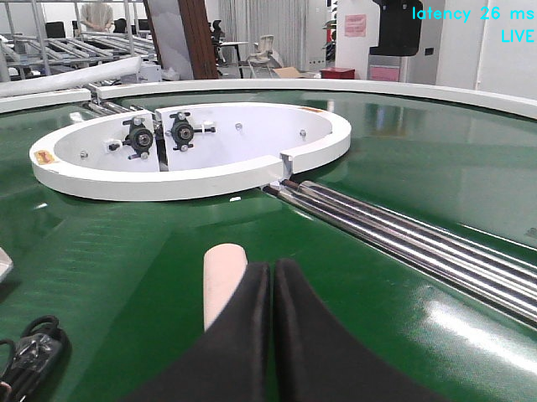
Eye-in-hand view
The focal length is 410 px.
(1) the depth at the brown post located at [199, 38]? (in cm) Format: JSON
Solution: {"result_cm": 202.6}
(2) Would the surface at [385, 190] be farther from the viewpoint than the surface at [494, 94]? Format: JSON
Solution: {"result": false}
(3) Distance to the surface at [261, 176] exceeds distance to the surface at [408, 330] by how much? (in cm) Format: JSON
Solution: {"result_cm": 29.8}
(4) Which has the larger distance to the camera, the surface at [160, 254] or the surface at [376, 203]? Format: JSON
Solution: {"result": "surface at [376, 203]"}
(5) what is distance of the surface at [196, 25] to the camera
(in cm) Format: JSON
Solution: {"result_cm": 199.8}
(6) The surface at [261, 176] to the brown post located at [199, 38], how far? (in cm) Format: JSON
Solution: {"result_cm": 157.3}
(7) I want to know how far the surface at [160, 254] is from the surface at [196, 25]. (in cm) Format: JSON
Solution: {"result_cm": 175.0}
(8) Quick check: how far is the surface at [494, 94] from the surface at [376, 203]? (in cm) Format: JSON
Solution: {"result_cm": 82.8}
